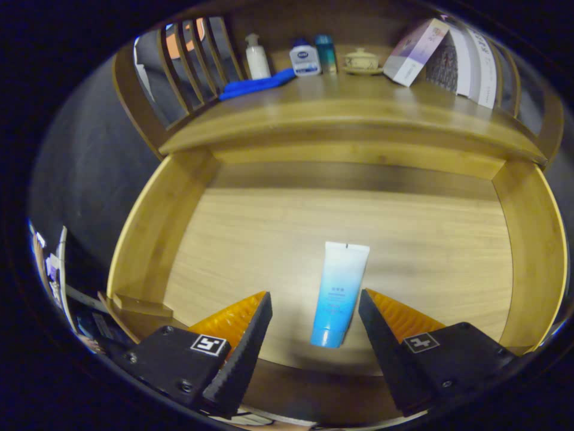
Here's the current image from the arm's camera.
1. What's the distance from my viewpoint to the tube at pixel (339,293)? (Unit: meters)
The tube at pixel (339,293) sits about 0.15 m away.
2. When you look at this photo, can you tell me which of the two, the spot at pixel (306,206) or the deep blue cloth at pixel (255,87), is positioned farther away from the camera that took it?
Probably the deep blue cloth at pixel (255,87).
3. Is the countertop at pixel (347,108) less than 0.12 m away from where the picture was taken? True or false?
false
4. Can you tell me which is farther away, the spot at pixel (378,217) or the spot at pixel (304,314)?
Looks like the spot at pixel (378,217).
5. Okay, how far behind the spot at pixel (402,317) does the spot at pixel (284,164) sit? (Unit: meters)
Roughly 0.22 m.
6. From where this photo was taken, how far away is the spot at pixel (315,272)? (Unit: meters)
Somewhere near 0.19 m.
